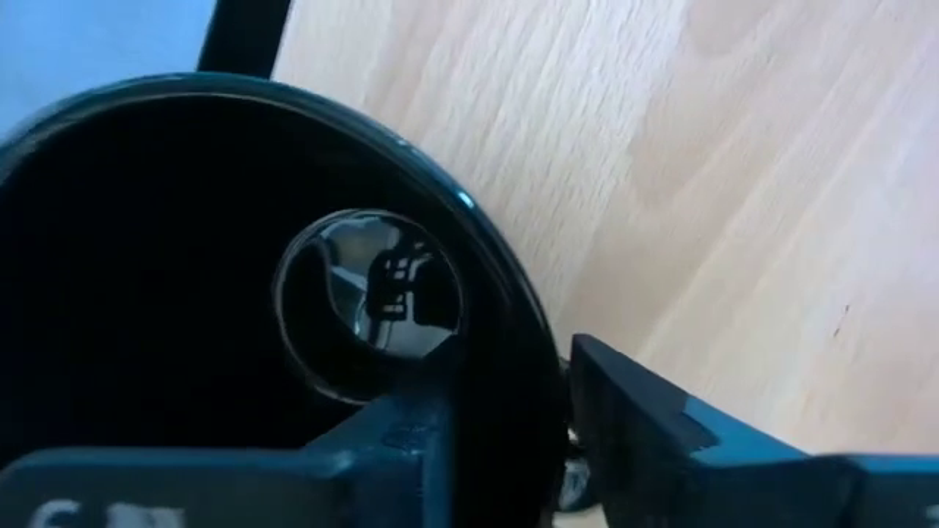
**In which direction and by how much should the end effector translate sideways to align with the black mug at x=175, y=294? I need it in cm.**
left: 9.7

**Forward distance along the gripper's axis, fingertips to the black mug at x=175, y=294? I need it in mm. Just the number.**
30

